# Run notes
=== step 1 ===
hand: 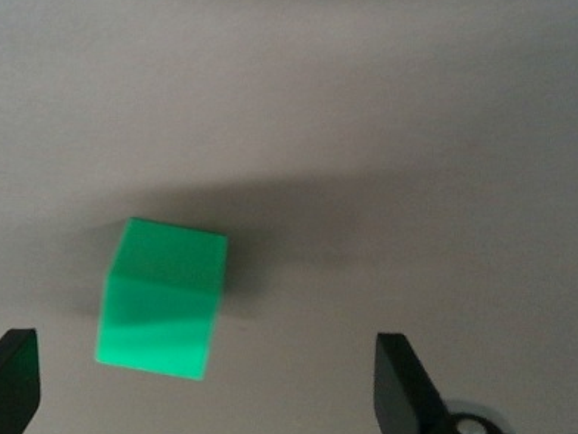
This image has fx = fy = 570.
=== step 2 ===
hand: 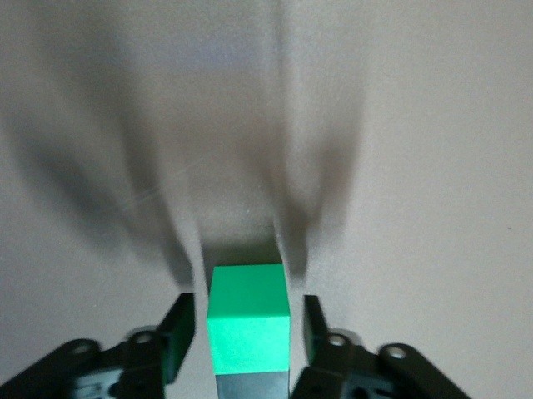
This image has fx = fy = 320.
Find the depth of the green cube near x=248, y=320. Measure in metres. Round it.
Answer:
0.12 m
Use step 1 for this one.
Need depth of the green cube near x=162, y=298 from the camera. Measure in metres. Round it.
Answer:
0.17 m
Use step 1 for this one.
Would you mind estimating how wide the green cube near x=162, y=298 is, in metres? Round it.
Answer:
0.03 m
